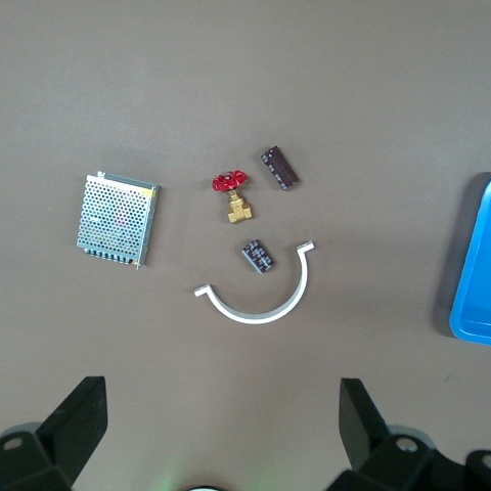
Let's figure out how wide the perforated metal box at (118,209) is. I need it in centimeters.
Something like 10.6 centimeters.

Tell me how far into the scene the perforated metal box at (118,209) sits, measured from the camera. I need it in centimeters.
The perforated metal box at (118,209) sits about 59.4 centimeters away.

